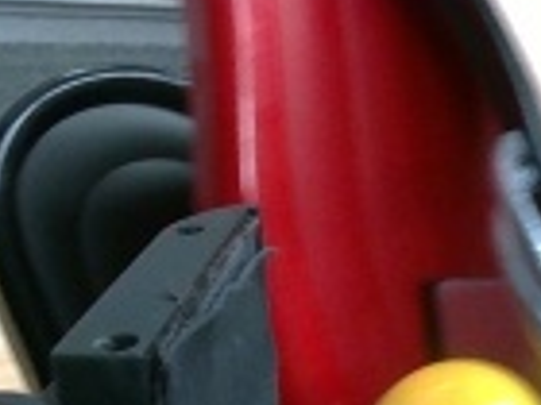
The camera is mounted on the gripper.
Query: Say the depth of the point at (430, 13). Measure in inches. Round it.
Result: 8 in.
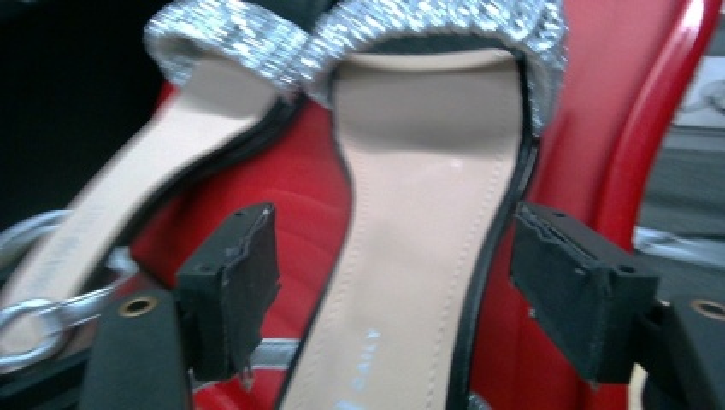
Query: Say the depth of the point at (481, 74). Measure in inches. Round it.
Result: 5 in.
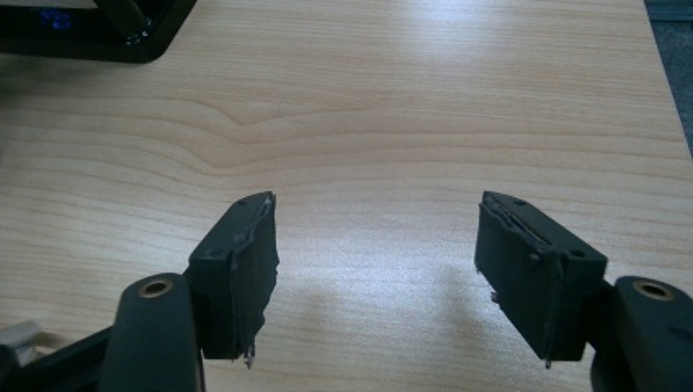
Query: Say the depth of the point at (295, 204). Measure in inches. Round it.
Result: 6 in.
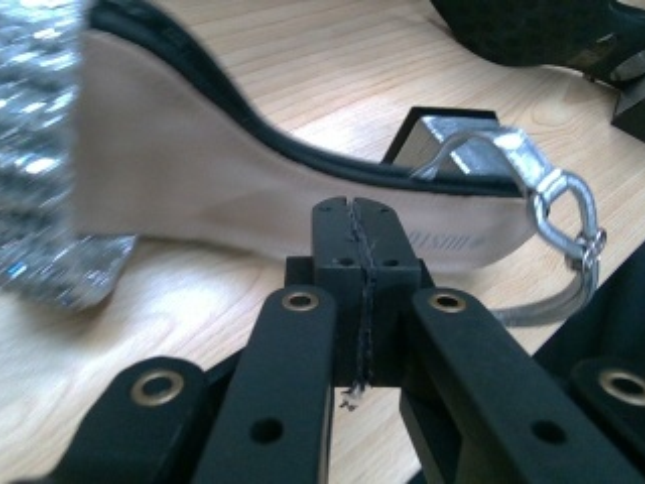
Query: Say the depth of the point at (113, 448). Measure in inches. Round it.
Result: 2 in.
